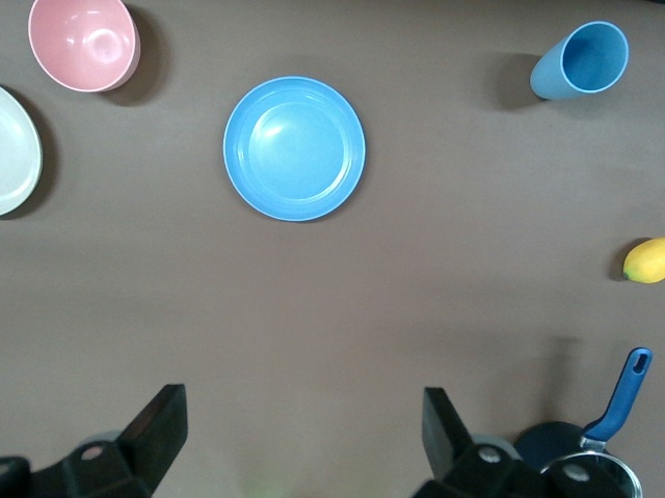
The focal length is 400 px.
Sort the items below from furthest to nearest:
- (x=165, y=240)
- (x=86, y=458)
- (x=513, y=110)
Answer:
(x=165, y=240)
(x=513, y=110)
(x=86, y=458)

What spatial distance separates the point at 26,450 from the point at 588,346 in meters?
0.945

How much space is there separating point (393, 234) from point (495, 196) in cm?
16.1

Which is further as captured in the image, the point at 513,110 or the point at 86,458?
the point at 513,110

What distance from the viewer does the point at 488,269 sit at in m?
0.613

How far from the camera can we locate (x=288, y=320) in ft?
2.068

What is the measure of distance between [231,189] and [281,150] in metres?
0.094

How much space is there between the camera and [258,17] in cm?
55.4

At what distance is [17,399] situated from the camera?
66.0 cm

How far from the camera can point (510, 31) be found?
55.5 cm

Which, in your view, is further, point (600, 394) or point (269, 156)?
point (600, 394)

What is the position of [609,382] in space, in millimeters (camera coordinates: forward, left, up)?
(643, -443, -213)

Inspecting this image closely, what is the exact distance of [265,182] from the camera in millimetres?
585

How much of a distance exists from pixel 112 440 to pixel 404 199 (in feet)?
1.730

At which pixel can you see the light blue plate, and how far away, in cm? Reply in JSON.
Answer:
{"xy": [294, 146], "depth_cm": 57.7}

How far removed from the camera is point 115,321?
0.633 metres

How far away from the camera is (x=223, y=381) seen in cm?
65.0

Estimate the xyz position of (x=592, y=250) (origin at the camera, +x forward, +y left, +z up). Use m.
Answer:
(0.606, -0.392, 0.000)
